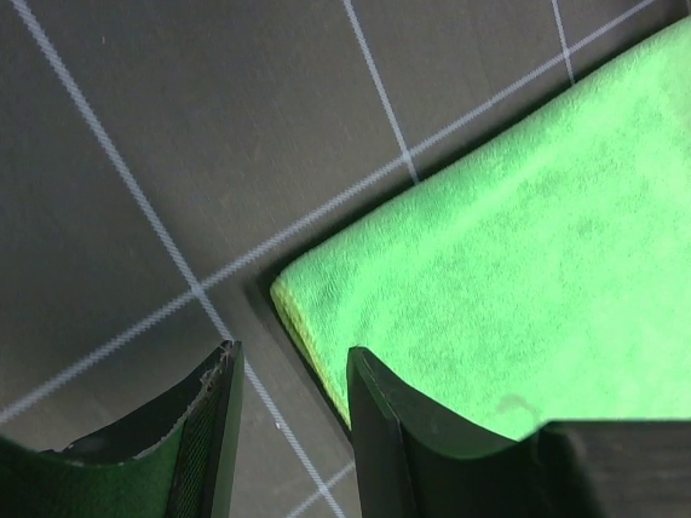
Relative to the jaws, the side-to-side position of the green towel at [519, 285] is 11.4 cm to the right.
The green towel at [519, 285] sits 24.3 cm from the camera.
